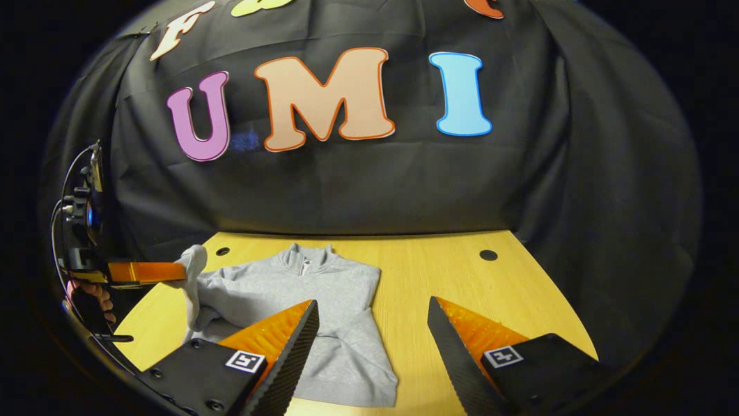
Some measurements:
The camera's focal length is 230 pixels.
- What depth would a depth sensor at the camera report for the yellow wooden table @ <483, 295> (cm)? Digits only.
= 42.9
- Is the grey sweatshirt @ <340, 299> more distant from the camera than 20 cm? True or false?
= true
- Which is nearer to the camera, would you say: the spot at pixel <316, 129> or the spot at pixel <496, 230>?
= spot at pixel <316, 129>
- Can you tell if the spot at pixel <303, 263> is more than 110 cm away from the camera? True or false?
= false
